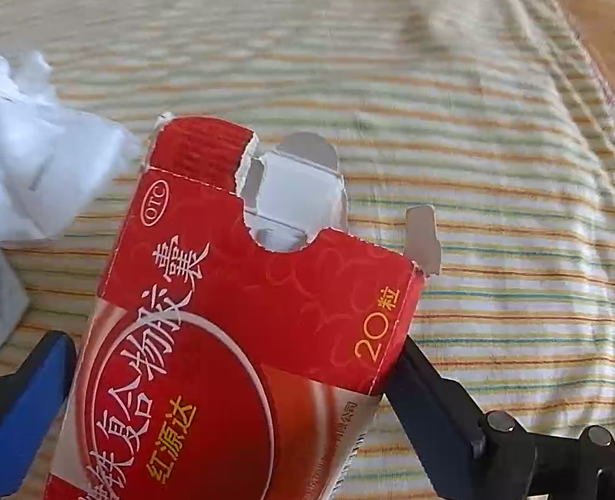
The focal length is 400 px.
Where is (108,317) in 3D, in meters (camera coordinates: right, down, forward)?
(-0.049, 0.017, 0.090)

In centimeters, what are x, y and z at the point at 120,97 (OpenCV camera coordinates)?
(-9.4, -7.9, 18.0)

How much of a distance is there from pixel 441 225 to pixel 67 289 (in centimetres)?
15.7

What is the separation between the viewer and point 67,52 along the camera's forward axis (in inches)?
7.70

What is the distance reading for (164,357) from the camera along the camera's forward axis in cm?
9.0

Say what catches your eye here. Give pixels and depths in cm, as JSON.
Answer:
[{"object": "red medicine box", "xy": [235, 356], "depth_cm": 9.2}]

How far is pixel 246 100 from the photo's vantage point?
0.581ft

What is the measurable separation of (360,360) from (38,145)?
15.5 cm

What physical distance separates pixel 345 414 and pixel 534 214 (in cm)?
12.5

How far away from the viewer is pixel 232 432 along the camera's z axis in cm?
9.1

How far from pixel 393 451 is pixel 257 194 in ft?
0.33

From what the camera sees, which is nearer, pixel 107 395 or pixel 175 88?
pixel 107 395

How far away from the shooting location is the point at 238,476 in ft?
0.30

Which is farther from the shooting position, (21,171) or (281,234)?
(21,171)

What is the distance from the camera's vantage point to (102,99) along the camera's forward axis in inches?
7.08

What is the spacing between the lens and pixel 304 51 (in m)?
0.19

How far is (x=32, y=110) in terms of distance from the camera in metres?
0.14

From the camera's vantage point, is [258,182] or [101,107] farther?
[101,107]
